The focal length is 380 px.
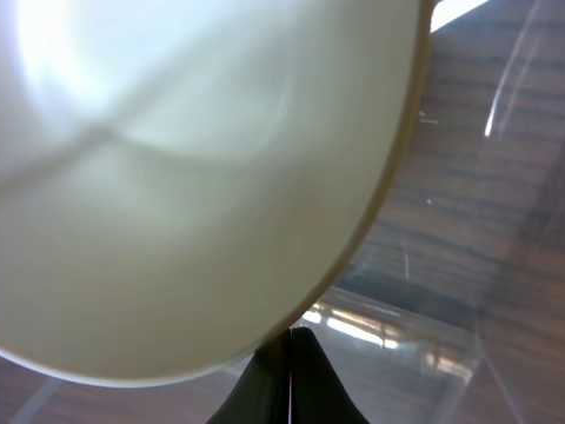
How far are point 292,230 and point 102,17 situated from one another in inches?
4.18

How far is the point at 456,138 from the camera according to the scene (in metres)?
0.130

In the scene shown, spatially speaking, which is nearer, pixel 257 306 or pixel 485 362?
pixel 257 306

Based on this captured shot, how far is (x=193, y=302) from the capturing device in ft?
0.367

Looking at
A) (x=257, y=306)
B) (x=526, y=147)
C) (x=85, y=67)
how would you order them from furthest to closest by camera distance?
(x=85, y=67)
(x=526, y=147)
(x=257, y=306)

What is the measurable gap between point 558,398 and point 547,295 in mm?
49

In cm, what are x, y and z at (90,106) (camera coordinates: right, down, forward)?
(-7.7, -4.2, 15.1)

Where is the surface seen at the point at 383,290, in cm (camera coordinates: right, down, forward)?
(4.1, 3.2, 15.6)

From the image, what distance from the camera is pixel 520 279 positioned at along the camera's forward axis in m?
0.141

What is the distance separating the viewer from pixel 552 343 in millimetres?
147

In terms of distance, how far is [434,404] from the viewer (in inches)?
6.66

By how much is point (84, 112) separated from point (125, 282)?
0.074 m

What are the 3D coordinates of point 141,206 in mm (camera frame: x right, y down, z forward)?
(-52, -2, 142)

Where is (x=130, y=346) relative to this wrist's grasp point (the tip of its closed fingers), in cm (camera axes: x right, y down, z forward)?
(-4.1, 0.2, 0.8)

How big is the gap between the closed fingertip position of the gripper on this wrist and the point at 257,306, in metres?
0.013

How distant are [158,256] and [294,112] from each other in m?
0.068

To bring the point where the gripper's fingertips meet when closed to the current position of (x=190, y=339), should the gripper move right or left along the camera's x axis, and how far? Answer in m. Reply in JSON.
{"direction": "left", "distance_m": 0.024}

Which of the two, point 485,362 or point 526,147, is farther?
point 485,362

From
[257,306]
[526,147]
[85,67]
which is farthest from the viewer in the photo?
[85,67]

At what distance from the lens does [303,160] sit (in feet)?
0.416

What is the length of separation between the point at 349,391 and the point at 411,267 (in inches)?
2.78

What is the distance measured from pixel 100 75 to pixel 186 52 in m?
0.038

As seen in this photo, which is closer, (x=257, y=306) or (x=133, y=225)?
(x=257, y=306)

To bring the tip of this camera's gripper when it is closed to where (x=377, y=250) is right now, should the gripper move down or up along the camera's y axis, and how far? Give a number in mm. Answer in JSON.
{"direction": "up", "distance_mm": 19}

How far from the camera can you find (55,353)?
102 millimetres

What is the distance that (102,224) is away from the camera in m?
0.138

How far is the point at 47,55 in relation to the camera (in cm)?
14.7
